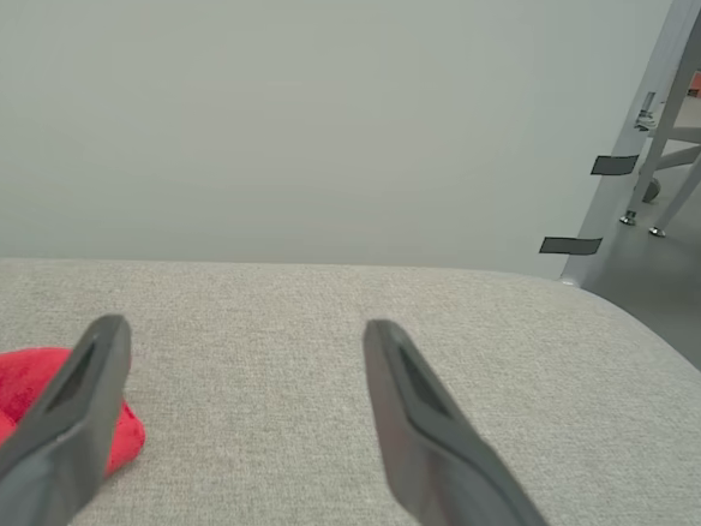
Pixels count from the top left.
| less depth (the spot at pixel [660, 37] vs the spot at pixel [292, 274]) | The spot at pixel [292, 274] |
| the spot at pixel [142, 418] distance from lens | 24.5 centimeters |
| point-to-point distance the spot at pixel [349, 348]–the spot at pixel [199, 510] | 13.5 centimeters |
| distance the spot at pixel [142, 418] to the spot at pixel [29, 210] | 40.7 centimeters |
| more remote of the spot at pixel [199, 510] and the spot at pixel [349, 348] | The spot at pixel [349, 348] |
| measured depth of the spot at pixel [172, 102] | 53.2 centimeters |
